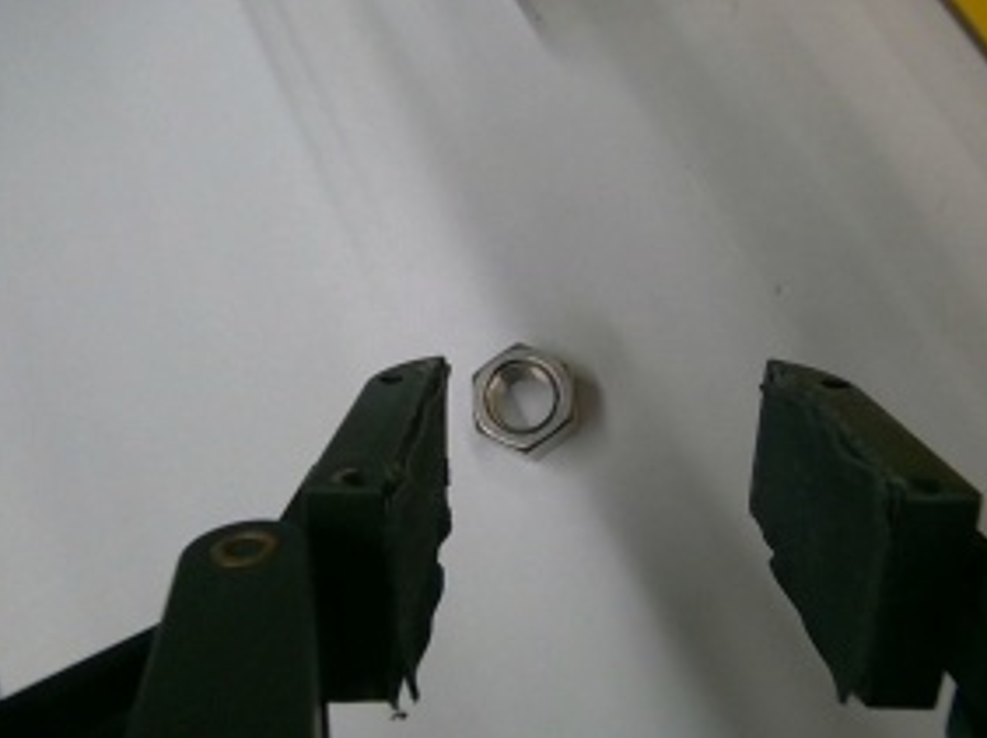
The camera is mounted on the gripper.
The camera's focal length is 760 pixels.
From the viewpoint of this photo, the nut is 15.5 cm away.
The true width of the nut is 2.4 cm.
